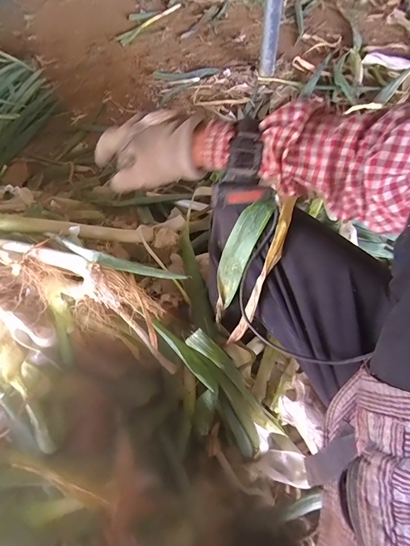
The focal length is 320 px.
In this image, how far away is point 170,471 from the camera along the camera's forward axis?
56.2cm

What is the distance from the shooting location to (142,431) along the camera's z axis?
0.586 meters

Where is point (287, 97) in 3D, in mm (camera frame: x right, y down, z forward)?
(306, -653, 1195)

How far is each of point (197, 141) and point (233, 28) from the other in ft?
5.139

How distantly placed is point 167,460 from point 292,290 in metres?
0.386

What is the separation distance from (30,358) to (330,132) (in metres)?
0.545

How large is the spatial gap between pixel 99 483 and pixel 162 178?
17.03 inches

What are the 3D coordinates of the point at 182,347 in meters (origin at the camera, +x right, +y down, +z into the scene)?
(-0.038, 0.124, 0.536)

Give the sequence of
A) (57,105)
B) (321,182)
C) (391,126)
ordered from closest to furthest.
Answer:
(391,126)
(321,182)
(57,105)

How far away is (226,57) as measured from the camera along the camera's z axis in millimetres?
1370

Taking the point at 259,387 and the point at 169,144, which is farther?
the point at 259,387

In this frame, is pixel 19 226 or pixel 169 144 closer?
pixel 169 144

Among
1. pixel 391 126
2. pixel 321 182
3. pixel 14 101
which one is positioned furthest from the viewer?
pixel 14 101

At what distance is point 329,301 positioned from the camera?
15.98 inches

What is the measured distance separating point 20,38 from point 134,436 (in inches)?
76.12

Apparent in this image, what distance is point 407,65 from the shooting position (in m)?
1.172

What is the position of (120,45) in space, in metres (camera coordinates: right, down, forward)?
(-0.409, -1.099, 1.544)

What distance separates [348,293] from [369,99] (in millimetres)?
1022

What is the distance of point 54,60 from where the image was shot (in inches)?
60.03

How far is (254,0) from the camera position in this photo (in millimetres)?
1698

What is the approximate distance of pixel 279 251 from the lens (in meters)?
0.426

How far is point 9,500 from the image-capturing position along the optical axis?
450 mm

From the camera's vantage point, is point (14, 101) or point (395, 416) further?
point (14, 101)
